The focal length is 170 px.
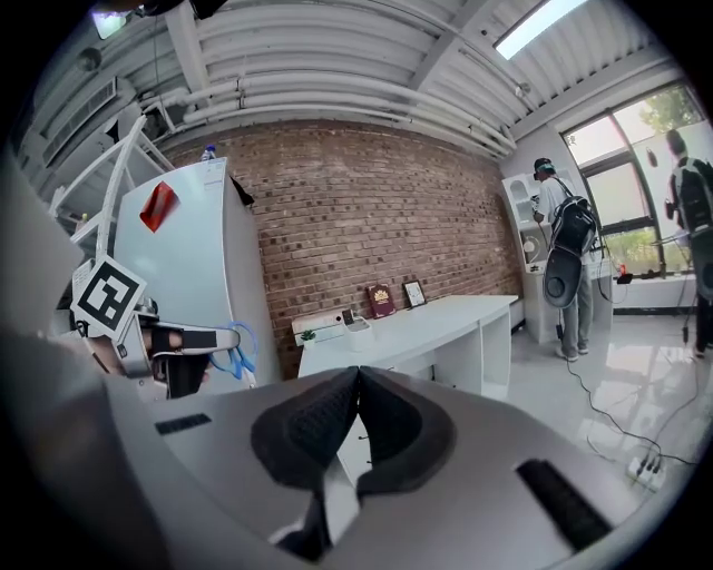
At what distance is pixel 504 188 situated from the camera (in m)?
1.606

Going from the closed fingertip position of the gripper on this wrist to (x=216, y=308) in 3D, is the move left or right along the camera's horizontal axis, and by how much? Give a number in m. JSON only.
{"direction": "left", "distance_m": 0.401}

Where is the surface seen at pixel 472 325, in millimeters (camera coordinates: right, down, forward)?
(525, 190, 679)

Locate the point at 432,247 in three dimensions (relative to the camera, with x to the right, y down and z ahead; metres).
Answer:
(0.654, -0.326, 1.404)

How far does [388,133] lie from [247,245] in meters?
1.758

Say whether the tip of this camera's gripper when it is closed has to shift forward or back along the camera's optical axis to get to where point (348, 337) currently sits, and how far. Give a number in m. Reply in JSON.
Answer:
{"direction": "forward", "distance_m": 0.551}

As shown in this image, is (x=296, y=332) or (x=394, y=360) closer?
(x=394, y=360)

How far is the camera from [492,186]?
1846 mm

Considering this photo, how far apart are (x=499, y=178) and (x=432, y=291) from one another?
2.455 meters

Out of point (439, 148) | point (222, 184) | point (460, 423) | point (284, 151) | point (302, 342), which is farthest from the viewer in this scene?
point (439, 148)

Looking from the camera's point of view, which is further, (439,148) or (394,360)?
(439,148)

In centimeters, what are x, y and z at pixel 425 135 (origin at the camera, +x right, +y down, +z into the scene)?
(78.7, -178.4, 154.0)

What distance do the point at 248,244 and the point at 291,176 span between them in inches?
28.53

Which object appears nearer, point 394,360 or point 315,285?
point 394,360

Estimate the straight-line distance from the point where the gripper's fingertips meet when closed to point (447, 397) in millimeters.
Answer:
64

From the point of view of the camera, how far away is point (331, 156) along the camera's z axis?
1.193 m

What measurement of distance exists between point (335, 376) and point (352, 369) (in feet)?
0.048

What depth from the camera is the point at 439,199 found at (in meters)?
1.479

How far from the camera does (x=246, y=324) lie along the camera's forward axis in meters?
0.521

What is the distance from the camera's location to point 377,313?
1110mm

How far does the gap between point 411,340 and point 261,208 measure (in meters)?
1.233

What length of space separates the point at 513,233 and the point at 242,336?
3.132m

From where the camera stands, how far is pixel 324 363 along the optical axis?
1.883 ft

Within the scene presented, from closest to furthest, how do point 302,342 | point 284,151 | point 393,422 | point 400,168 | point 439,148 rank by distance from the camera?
point 393,422
point 302,342
point 284,151
point 400,168
point 439,148

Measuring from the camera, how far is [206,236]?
0.395 m

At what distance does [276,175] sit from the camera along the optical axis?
41.87 inches

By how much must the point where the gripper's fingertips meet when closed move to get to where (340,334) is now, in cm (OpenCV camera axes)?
(-9.4, 21.7, 77.6)
